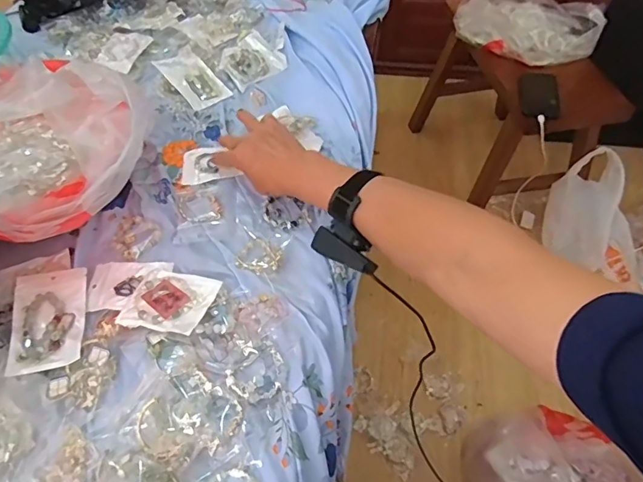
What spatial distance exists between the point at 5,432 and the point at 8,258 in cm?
23.6

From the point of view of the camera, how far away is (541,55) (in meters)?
1.23

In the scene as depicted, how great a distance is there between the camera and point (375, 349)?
1202 mm

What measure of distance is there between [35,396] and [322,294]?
1.023 feet

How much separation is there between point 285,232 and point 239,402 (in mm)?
216

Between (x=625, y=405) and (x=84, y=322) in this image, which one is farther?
(x=84, y=322)

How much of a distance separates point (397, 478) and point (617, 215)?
33.65 inches

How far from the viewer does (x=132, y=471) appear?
404 mm

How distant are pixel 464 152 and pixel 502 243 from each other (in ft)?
4.65

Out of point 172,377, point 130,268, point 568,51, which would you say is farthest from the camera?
point 568,51

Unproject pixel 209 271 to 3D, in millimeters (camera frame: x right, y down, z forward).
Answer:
(-133, 36, 532)

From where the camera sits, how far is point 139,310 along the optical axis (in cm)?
49.2

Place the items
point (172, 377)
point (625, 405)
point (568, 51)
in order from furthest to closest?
point (568, 51) > point (172, 377) > point (625, 405)

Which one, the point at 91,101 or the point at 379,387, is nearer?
the point at 91,101

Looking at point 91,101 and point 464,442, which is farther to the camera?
point 464,442

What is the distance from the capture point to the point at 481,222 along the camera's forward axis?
36.0cm

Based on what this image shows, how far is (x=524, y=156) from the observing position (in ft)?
5.03

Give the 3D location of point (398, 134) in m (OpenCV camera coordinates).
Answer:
(0.285, -0.399, 1.763)

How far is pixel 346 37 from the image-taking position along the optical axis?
79.9 centimetres

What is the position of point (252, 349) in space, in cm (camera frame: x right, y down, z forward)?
(-7.2, 11.3, 47.3)

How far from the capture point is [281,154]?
0.54m

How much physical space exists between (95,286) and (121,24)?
57.5 cm

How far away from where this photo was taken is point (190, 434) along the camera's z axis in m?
0.42
